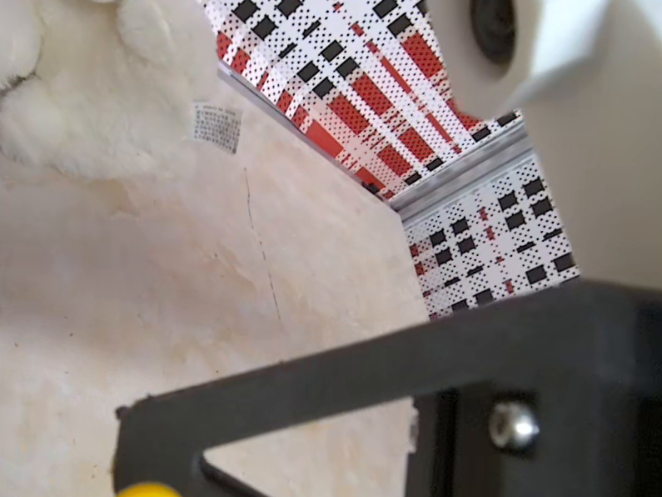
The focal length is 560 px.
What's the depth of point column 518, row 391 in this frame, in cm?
Its depth is about 8.4 centimeters.
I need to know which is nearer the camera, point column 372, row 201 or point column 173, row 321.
The nearer one is point column 173, row 321.
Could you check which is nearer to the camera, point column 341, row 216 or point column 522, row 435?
Pretty sure it's point column 522, row 435.
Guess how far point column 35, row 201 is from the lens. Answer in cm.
Point column 35, row 201 sits about 30.6 centimeters away.
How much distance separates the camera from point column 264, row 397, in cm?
Point column 264, row 397 sits about 8.5 centimeters away.
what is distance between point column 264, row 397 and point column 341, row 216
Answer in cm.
60.3 centimeters
